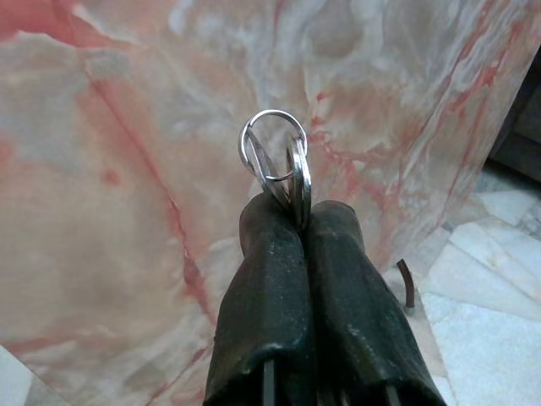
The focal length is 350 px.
<question>Along the viewing direction, how far away is the point at column 301, row 163?
A) 5.0 in
B) 3.3 in</question>
<answer>B</answer>
<question>Give me the depth of the point at column 57, row 65.
A) 11.8 in
B) 21.0 in
C) 6.6 in</question>
<answer>C</answer>
<question>Does the gap between the lens and the point at column 394, row 41 exceed 5.3 in?
A) No
B) Yes</question>
<answer>B</answer>
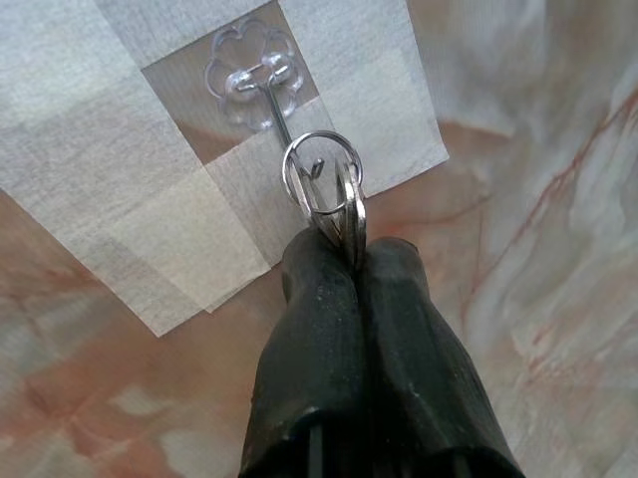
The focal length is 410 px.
<question>Along the viewing direction, how far away is the keys seen at column 343, row 214?
A) 1.4 in
B) 2.8 in
C) 2.0 in
D) 3.9 in</question>
<answer>D</answer>
<question>Give me the depth of the point at column 436, row 78.
A) 9.9 in
B) 4.6 in</question>
<answer>B</answer>
<question>Does the gap between the lens and the point at column 76, row 217 exceed 8 in?
A) No
B) Yes</question>
<answer>A</answer>
